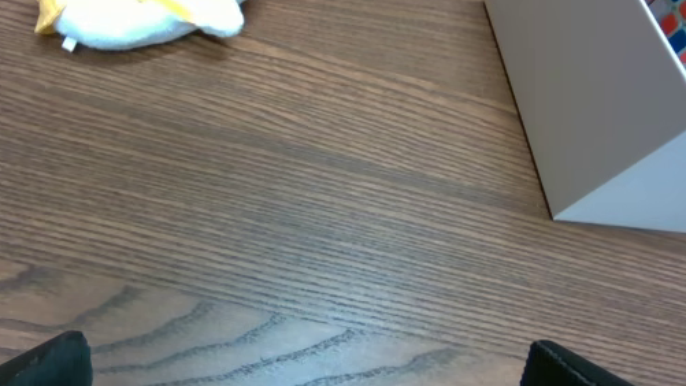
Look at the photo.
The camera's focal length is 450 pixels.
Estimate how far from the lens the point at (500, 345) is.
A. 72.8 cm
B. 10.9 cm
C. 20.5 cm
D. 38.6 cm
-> C
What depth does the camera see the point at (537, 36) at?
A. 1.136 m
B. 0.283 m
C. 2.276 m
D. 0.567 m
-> B
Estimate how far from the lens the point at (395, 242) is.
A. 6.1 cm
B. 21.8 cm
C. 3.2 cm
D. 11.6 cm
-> B
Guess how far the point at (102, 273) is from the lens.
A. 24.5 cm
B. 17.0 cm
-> B
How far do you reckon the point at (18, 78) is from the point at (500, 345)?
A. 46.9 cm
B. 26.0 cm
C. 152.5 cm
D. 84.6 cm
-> B
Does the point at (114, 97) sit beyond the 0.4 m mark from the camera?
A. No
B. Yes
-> A
